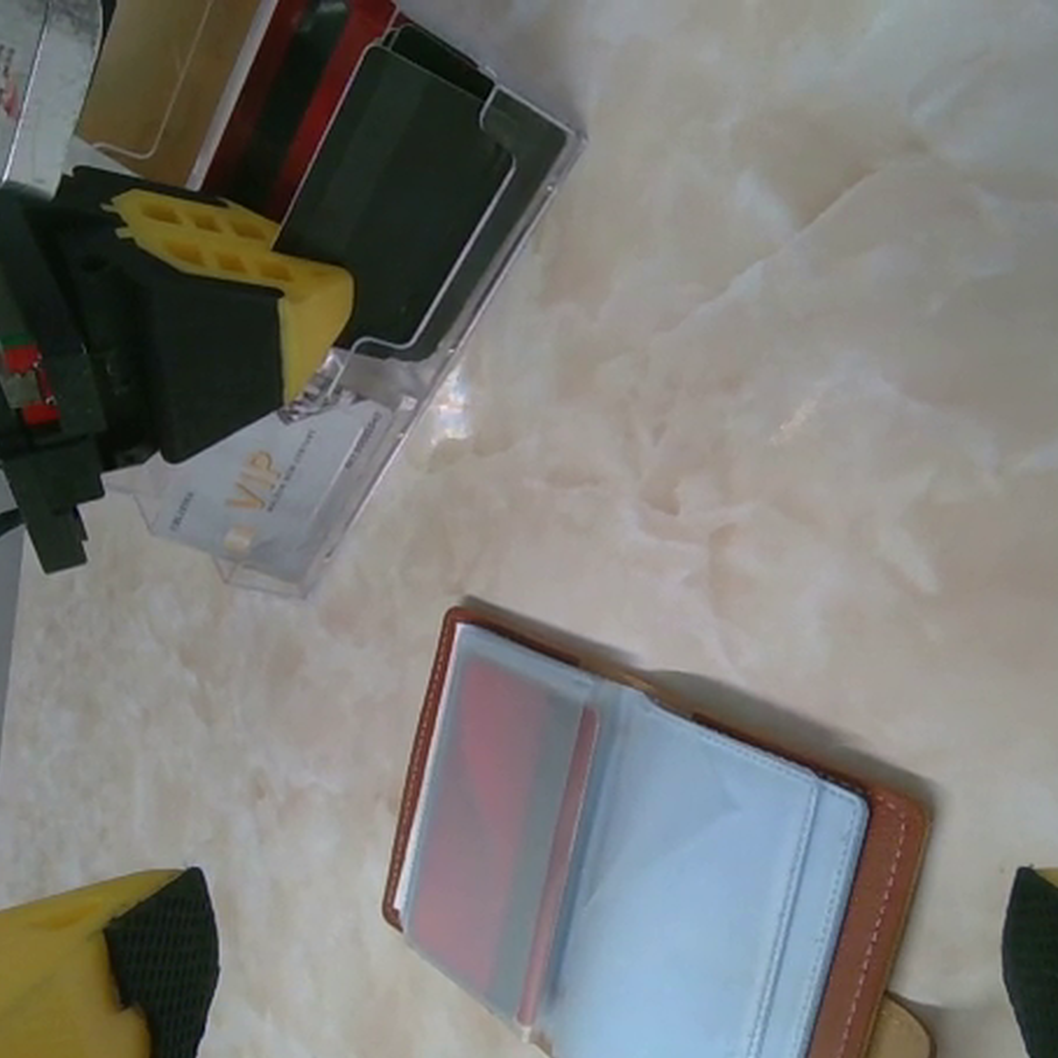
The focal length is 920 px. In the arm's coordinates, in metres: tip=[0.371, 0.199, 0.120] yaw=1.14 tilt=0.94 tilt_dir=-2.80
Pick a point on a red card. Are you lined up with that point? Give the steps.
Red card: pixel (495, 851)
Spot straight below the gripper: (1011, 825)
Error right in the image ~ -0.135 m
Error up in the image ~ -0.015 m
Image right, in the arm's axes = (cos(yaw), sin(yaw)) = (cos(1.14), sin(1.14)) = (0.418, 0.909)
Image up, in the arm's axes = (-sin(yaw), cos(yaw)) = (-0.909, 0.418)
Move = error right * image right + error up * image up = -0.135 * (0.418, 0.909) + (-0.015) * (-0.909, 0.418) = (-0.043, -0.129) m
New position = tip + move = (0.371, 0.199) + (-0.043, -0.129) = (0.328, 0.070) m
Distance to move = sqrt((-0.043)**2 + (-0.129)**2) = 0.136 m
Lined up (within 0.02 m)? 0.136 >= 0.02, so no
